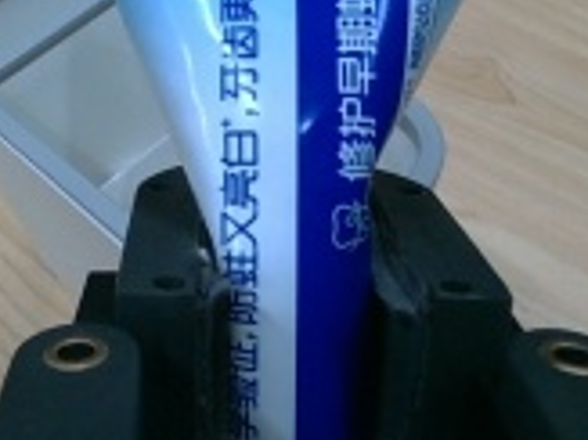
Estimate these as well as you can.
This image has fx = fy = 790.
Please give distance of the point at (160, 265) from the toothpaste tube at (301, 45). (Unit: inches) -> Roughly 1.0 inches.
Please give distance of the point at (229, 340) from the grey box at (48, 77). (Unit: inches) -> Roughly 6.5 inches.
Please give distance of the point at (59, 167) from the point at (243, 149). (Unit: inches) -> Roughly 4.8 inches.
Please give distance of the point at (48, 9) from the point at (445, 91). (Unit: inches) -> Roughly 7.1 inches.
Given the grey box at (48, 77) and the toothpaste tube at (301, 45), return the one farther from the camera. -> Farther: the grey box
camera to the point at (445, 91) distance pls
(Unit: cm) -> It's roughly 35.0 centimetres from the lens.
